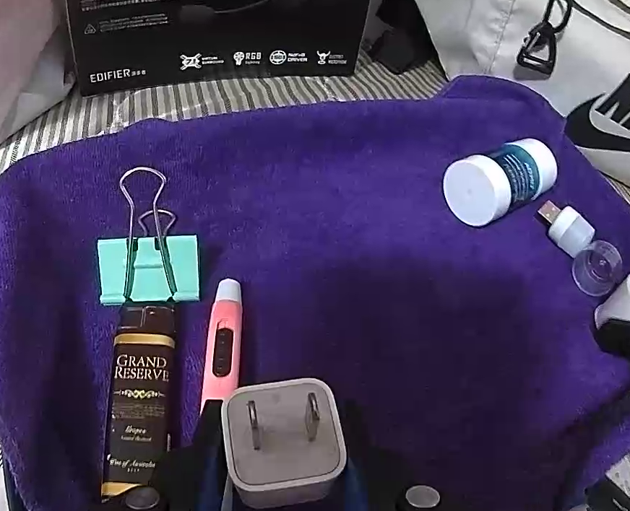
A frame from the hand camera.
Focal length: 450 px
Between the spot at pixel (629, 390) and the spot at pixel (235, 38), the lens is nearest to the spot at pixel (629, 390).
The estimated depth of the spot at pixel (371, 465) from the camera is 3.4 in.
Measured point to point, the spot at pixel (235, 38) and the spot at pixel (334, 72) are 3.4 in apart.
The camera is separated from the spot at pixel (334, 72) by 13.0 in.
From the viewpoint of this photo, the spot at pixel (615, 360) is 7.5 in away.
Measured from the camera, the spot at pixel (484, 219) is 8.7 in away.
